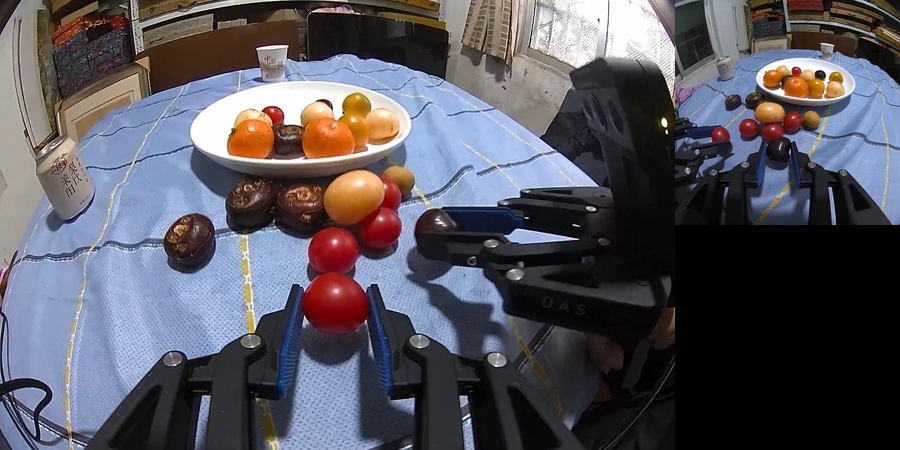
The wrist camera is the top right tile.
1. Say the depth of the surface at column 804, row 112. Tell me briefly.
Its depth is about 0.201 metres.
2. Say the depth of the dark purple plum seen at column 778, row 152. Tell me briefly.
Its depth is about 0.108 metres.
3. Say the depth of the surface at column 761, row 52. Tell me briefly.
Its depth is about 0.632 metres.
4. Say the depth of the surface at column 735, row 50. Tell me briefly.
Its depth is about 1.236 metres.
